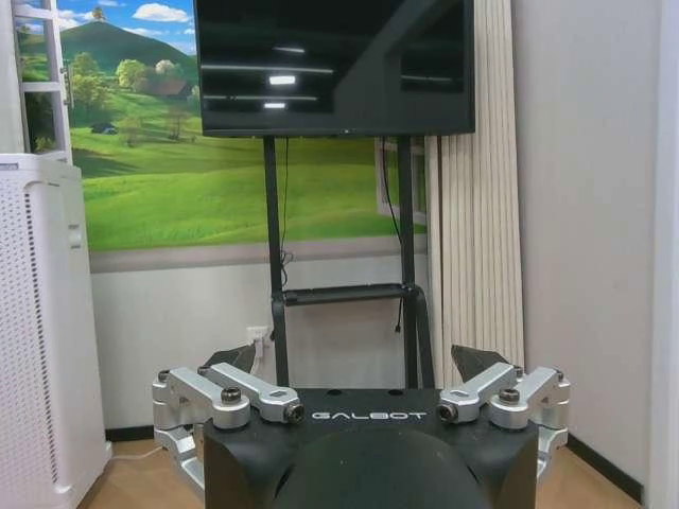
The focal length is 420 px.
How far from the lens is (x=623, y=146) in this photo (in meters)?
1.163

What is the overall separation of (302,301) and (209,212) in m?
0.544

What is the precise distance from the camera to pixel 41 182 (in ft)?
3.514

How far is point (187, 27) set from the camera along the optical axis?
1535 millimetres

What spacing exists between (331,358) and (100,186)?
1.119 m

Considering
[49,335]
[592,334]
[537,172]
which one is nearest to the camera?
[49,335]

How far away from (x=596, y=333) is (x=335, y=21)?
132.0 centimetres

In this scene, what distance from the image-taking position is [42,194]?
1.075 meters

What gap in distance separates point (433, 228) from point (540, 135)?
1.666 feet

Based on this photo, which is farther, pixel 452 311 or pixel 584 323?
pixel 452 311

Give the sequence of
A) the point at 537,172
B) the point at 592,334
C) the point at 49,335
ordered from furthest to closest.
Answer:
the point at 537,172 > the point at 592,334 > the point at 49,335

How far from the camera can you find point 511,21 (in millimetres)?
1586

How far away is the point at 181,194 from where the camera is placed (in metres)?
1.585

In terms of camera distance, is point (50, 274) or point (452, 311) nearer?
point (50, 274)

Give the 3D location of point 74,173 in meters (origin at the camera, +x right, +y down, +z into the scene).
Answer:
(-0.799, -0.261, 1.260)

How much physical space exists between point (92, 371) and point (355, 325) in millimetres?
955

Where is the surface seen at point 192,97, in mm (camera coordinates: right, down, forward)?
(-538, -609, 1553)

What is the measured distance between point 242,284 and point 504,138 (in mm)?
1164

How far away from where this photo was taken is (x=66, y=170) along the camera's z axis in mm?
1204

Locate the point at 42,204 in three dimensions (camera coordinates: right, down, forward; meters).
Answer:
(-0.765, -0.142, 1.075)

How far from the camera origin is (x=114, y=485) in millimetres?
1362

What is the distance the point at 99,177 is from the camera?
153.9cm
